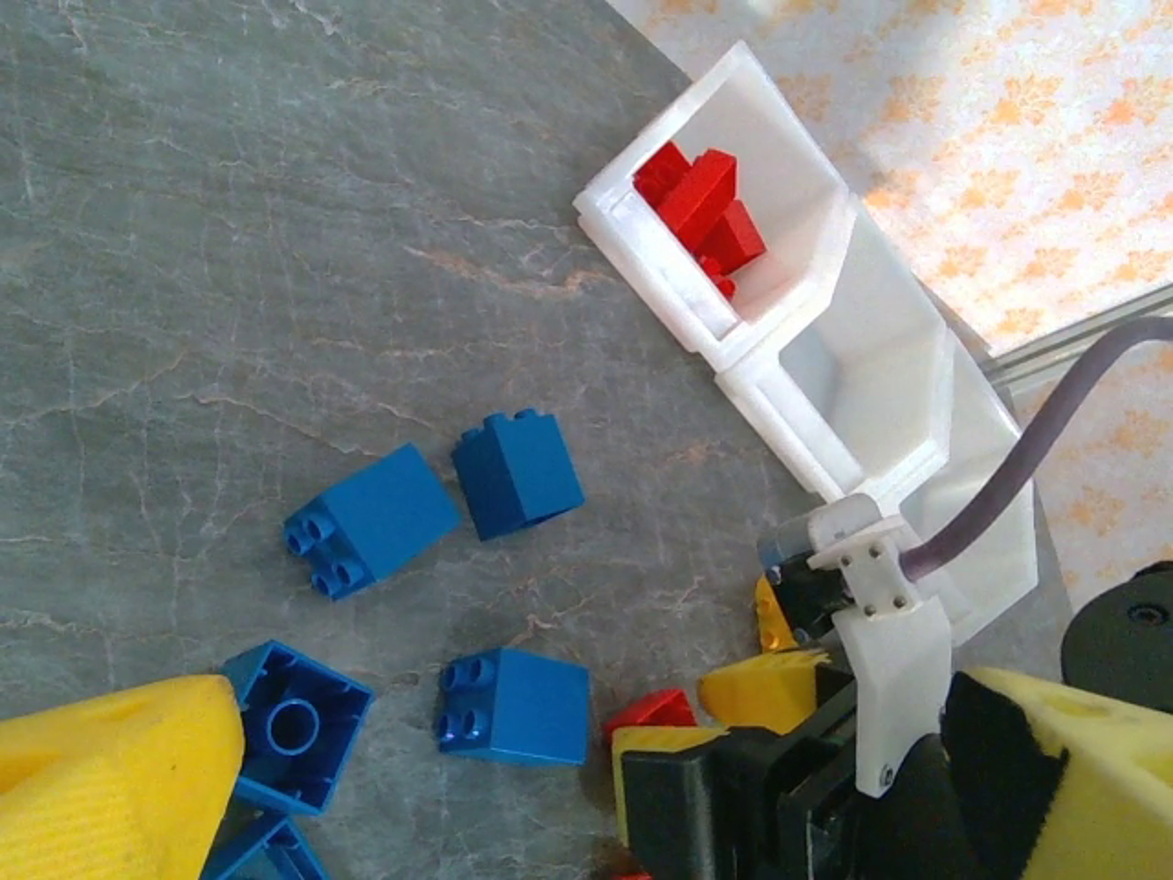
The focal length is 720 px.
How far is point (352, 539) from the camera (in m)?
0.216
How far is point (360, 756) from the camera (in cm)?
22.6
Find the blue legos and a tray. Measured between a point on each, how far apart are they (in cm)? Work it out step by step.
Blue legos: at (519, 473), depth ≈ 26.8 cm
Tray: at (880, 349), depth ≈ 52.7 cm
Difference across the image ≈ 25.7 cm
Depth difference = 52.7 − 26.8 = 25.9 cm
Total distance = √(difference across the image² + depth difference²) = √(25.7² + 25.9²) = 36.5 cm
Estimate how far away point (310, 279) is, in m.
0.275
